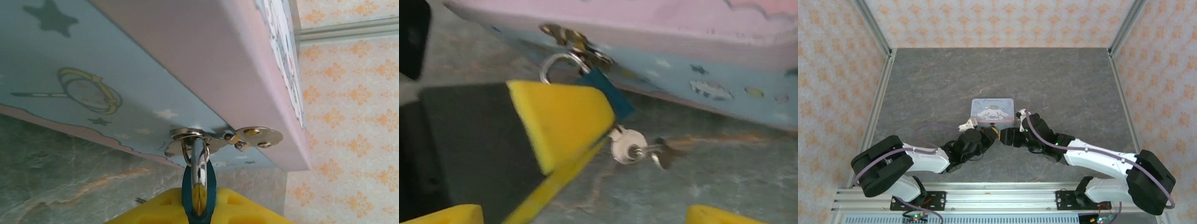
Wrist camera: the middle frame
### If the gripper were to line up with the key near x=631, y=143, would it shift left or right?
Right.

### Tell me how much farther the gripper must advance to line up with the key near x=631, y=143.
52 mm.

